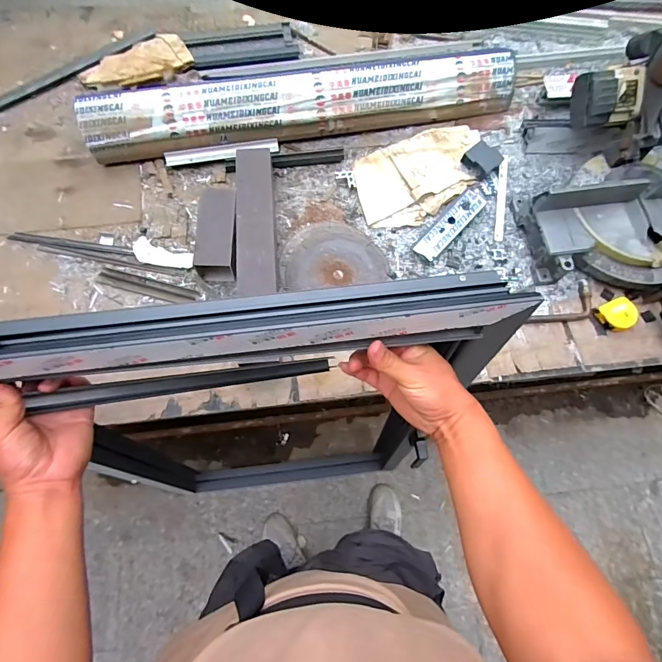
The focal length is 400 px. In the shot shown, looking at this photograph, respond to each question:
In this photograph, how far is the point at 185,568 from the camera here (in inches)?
51.03

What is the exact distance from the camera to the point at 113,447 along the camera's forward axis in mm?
1184

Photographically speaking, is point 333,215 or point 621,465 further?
point 621,465

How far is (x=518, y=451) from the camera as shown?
4.813ft

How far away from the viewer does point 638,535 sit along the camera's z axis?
53.51 inches

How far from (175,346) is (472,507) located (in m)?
0.33

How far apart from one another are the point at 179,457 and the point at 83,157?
96.8 centimetres

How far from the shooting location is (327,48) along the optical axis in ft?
3.76

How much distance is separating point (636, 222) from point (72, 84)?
142.0 cm

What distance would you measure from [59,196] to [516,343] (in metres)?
1.12

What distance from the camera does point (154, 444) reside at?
1.47 meters

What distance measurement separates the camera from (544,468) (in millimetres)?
1428

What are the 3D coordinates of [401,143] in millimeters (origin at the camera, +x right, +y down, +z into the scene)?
(182, -486, 1047)

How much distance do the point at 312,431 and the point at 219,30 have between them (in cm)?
128.6

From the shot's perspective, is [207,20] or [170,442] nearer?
[207,20]

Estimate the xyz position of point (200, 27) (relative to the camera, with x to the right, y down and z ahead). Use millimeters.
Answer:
(-381, -886, 1174)

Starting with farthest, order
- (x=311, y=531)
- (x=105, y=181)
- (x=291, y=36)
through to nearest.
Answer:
1. (x=311, y=531)
2. (x=291, y=36)
3. (x=105, y=181)

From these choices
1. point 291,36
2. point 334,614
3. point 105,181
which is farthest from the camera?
point 291,36

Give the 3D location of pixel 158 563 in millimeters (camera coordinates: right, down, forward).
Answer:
(-554, 747, 1295)

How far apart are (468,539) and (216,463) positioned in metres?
1.19

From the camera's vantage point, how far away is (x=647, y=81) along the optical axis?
82.7 centimetres

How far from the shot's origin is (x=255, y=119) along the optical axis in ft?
3.16

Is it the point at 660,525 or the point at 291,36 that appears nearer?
the point at 291,36
